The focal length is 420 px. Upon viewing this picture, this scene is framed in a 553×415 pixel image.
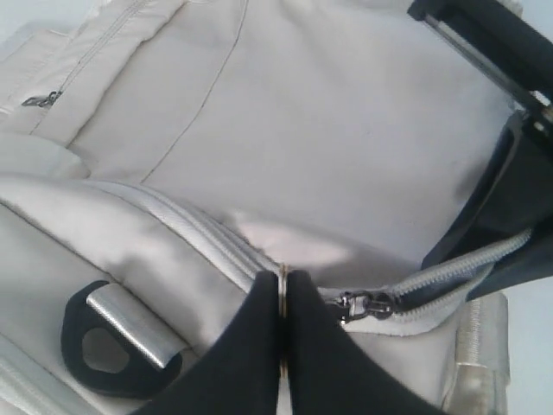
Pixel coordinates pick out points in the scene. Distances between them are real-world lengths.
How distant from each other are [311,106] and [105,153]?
0.535 ft

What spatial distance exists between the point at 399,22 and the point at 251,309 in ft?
1.19

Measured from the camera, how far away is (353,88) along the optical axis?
35.7 centimetres

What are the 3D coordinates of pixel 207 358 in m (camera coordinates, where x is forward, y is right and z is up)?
(0.075, -0.012, -0.030)

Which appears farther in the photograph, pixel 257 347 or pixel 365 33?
pixel 365 33

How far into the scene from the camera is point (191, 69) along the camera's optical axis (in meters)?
0.36

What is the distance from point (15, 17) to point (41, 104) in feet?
0.70

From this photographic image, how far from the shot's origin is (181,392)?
0.06m

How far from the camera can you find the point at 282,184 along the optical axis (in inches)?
12.00

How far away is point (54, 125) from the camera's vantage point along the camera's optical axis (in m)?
0.32

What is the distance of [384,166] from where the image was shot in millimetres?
316

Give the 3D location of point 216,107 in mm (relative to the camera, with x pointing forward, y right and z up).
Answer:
(345, -48, 65)

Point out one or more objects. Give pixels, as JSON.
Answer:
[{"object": "black D-ring", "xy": [104, 346]}]

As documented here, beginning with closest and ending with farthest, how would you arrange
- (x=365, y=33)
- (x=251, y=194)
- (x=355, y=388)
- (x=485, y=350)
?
(x=355, y=388) → (x=485, y=350) → (x=251, y=194) → (x=365, y=33)

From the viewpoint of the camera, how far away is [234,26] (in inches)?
15.29

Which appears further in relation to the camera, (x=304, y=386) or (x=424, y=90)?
(x=424, y=90)

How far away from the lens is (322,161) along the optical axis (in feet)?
1.04
